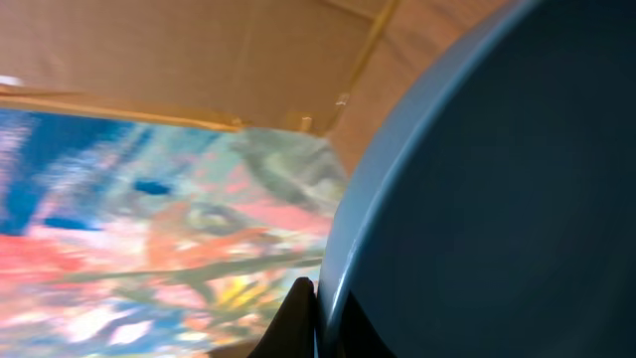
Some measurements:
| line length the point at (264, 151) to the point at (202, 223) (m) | 0.224 |
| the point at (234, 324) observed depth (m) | 1.148 |
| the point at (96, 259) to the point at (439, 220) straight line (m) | 0.734 |
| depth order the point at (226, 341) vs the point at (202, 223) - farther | point at (226, 341) |
